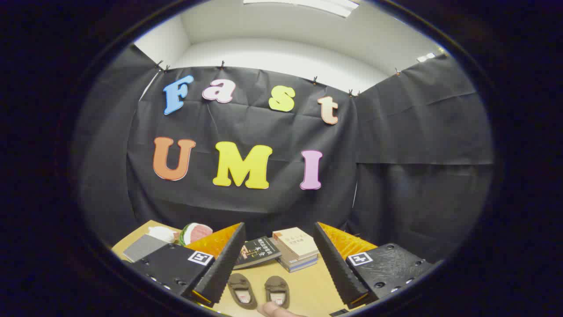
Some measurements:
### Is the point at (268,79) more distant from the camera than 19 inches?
yes

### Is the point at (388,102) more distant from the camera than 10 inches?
yes

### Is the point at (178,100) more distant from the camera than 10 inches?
yes

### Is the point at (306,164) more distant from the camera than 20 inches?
yes

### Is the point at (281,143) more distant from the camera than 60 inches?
no

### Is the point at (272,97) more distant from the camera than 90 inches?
no

